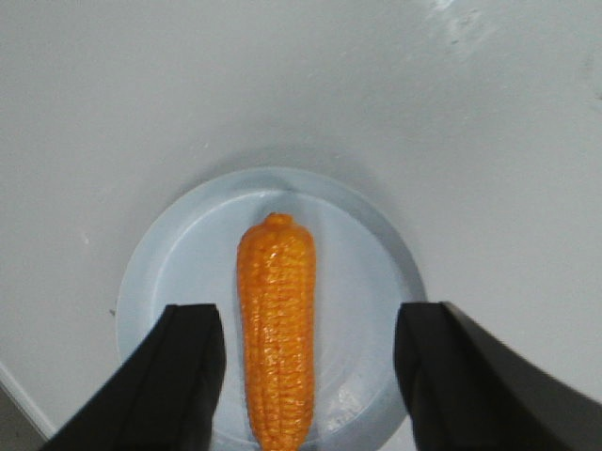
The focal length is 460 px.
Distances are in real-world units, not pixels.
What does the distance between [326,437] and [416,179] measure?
0.166 metres

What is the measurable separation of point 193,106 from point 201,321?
20.7 centimetres

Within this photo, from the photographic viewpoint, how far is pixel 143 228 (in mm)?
291

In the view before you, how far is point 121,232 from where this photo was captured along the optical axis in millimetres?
293

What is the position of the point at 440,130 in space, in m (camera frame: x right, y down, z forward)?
(0.084, -0.050, 0.275)

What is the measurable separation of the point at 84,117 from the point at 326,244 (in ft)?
0.560

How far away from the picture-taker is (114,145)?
0.291m

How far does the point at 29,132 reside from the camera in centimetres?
29.5

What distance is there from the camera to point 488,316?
0.908 feet

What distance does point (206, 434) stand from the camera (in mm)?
91

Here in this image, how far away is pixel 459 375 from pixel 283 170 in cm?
19.3

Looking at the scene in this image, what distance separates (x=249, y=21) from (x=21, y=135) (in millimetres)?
161

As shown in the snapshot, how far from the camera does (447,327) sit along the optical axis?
0.335 ft

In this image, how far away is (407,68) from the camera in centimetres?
27.5

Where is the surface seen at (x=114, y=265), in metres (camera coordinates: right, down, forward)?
(-0.116, 0.032, 0.295)

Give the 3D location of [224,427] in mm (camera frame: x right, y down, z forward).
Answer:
(-46, 132, 290)

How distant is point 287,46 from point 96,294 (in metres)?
0.195

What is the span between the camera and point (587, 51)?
267 millimetres

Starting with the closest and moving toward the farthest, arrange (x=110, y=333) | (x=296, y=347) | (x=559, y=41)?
1. (x=296, y=347)
2. (x=559, y=41)
3. (x=110, y=333)

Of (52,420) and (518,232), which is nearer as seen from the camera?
(518,232)

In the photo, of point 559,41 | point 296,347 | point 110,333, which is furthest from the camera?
point 110,333

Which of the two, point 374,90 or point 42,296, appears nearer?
point 374,90

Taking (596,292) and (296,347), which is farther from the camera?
(596,292)
